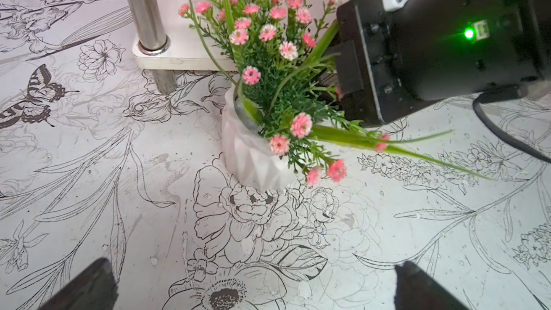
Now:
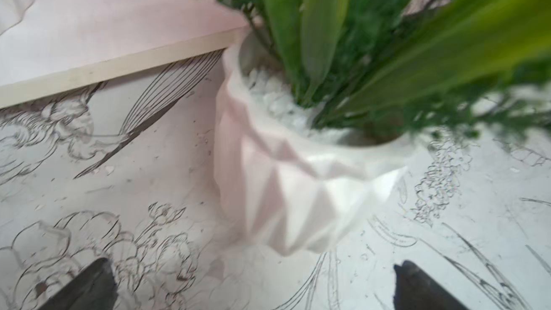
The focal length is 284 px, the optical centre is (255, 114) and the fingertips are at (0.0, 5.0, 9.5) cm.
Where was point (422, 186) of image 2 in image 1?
[528, 237]
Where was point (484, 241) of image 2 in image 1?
out of view
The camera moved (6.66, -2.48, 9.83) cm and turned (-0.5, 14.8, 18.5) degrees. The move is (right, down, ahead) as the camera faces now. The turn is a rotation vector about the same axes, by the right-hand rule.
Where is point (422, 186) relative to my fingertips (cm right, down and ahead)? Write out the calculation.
Match in image 1: (528, 237)
Lens distortion: small, but non-square pixels can throw off triangulation
Depth by eye ≈ 22.8 cm
Right of the camera ≈ 13.5 cm
Down from the camera ≈ 5.4 cm
From the fingertips = (right, down, depth) - fingertips = (13.5, 5.4, 22.8) - (0.0, 5.0, 9.5) = (13.5, 0.4, 13.3) cm
If I closed now, would that point be between the fingertips? no
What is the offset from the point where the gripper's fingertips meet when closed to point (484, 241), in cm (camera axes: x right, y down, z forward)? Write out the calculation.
Match in image 1: out of view, so can't triangulate
Depth by eye ≈ 21.0 cm
Right of the camera ≈ 17.0 cm
Down from the camera ≈ 8.8 cm
From the fingertips = (right, down, depth) - fingertips = (17.0, 8.8, 21.0) - (0.0, 5.0, 9.5) = (17.0, 3.8, 11.5) cm
If I closed now, would that point be between the fingertips? no
